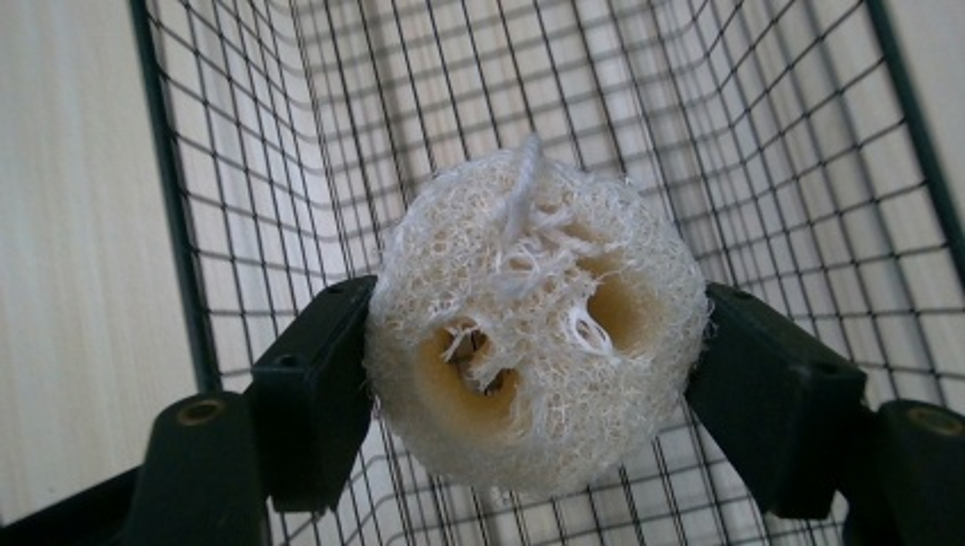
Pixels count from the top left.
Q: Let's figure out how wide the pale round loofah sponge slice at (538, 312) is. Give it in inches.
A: 2.0
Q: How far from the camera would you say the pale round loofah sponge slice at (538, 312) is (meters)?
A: 0.072
